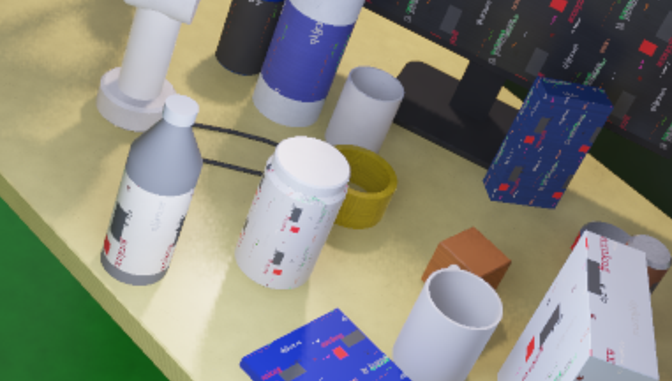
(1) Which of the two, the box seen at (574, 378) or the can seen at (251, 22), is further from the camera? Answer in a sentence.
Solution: Of the two, the box seen at (574, 378) and the can seen at (251, 22), the farther is the can.
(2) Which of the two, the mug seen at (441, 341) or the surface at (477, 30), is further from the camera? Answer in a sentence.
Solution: Of the two, the mug seen at (441, 341) and the surface at (477, 30), the farther is the surface at (477, 30).
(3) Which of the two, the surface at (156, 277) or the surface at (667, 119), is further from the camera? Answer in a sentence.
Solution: Of the two, the surface at (156, 277) and the surface at (667, 119), the farther is the surface at (667, 119).
